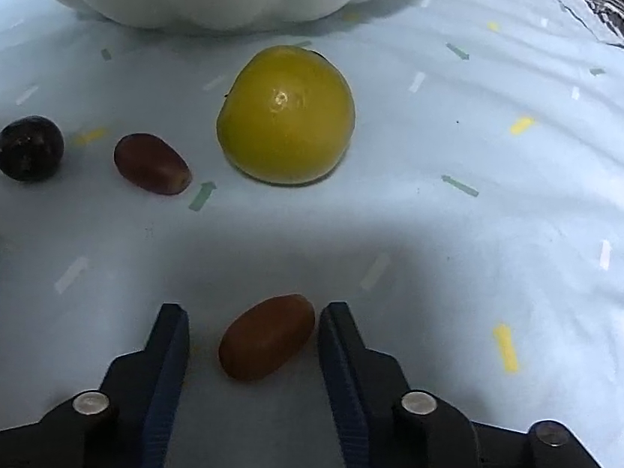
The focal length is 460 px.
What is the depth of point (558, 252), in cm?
13.7
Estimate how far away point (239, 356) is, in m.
0.113
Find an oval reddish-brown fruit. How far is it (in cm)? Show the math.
Pixel: (266, 337)
Opposite edges: (221, 369), (312, 305)
Size in the image = √((312 - 221)² + (369 - 305)²) = 111 px
Real size ≈ 3.0 cm
Distance = focal length × real size / size in the image = 460 × 3.0 / 111 = 12.4 cm
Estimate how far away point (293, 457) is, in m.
0.100
